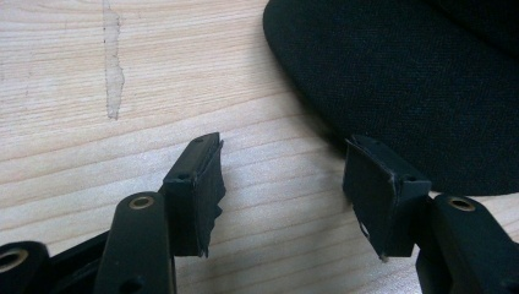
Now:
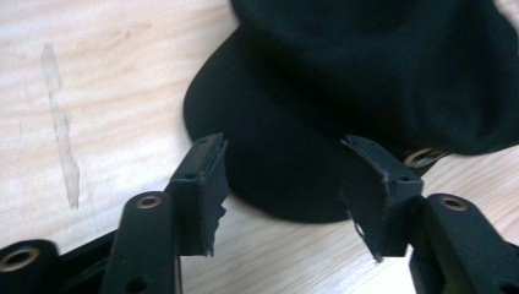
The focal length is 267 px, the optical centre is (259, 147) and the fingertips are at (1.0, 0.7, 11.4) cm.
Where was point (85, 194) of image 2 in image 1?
[127, 104]
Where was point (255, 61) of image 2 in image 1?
out of view
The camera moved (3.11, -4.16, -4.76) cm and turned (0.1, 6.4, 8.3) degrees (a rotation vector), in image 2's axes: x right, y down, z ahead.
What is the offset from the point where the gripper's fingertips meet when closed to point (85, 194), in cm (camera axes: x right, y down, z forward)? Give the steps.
Match in image 1: (127, 104)
Lens distortion: small
Corrected for the turn = (127, 104) rotated by (-0.1, -6.4, -8.3) degrees = (82, 125)
Shift in y = 125 - 194 = -69 px
Pixels from centre = 125 - 147 = -22 px
Depth = (focal length * move down - pixels from centre * move ahead) / shift = (267 * (-4.16) - (-22) * (-4.76)) / (-69) = (-1110.72 - 104.72) / (-69) = -1215.44 / (-69) = 17.6 cm
Right of the camera ≈ -11.6 cm
Down from the camera ≈ 3.1 cm
Offset = (right, down, depth) - fingertips = (-11.6, 3.1, 17.6) - (1.0, 0.7, 11.4) = (-12.6, 2.4, 6.2) cm
Between the fingers? no
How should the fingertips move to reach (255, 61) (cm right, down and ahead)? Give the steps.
Match in image 1: out of view, so can't triangulate
Depth by eye ≈ 21.2 cm
Right of the camera = (x - centre x) * depth / focal length = (255 - 259) * 21.2 / 267 = -0.3 cm
Down from the camera = (y - centre y) * depth / focal length = (61 - 147) * 21.2 / 267 = -6.8 cm
Offset = (right, down, depth) - fingertips = (-0.3, -6.8, 21.2) - (1.0, 0.7, 11.4) = (-1.3, -7.5, 9.8) cm
Between the fingers? no
